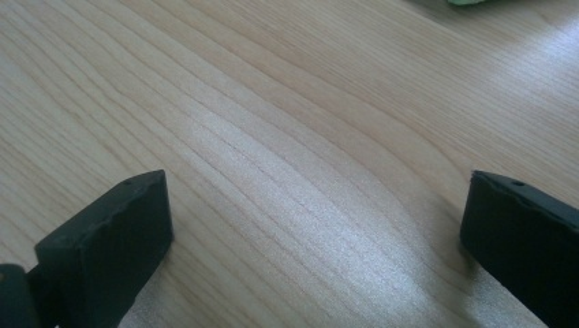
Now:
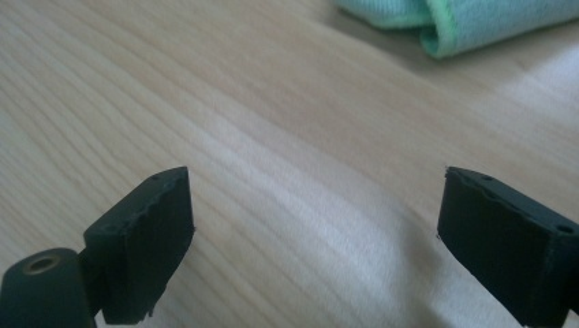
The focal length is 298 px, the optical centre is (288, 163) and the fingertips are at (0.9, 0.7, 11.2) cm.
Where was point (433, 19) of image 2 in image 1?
out of view
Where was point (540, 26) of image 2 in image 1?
out of view
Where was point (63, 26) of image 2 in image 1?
out of view
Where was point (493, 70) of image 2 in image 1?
[518, 22]
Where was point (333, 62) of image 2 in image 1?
[353, 8]
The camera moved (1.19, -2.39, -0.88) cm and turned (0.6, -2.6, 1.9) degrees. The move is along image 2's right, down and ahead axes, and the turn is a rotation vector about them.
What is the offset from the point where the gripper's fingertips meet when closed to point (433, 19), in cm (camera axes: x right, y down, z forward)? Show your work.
Match in image 1: out of view, so can't triangulate
Estimated depth ≈ 13.7 cm
Right of the camera = (x - centre x) · depth / focal length = (433 - 288) · 13.7 / 298 = 6.7 cm
Down from the camera = (y - centre y) · depth / focal length = (19 - 163) · 13.7 / 298 = -6.6 cm
From the fingertips = (right, down, depth) - fingertips = (6.7, -6.6, 13.7) - (0.9, 0.7, 11.2) = (5.8, -7.3, 2.5) cm
If I closed now, would that point be between the fingertips? no
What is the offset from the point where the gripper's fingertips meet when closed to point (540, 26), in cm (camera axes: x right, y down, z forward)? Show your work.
Match in image 1: out of view, so can't triangulate
Estimated depth ≈ 14.4 cm
Right of the camera = (x - centre x) · depth / focal length = (540 - 288) · 14.4 / 298 = 12.2 cm
Down from the camera = (y - centre y) · depth / focal length = (26 - 163) · 14.4 / 298 = -6.6 cm
From the fingertips = (right, down, depth) - fingertips = (12.2, -6.6, 14.4) - (0.9, 0.7, 11.2) = (11.3, -7.3, 3.2) cm
If I closed now, would that point be between the fingertips? no
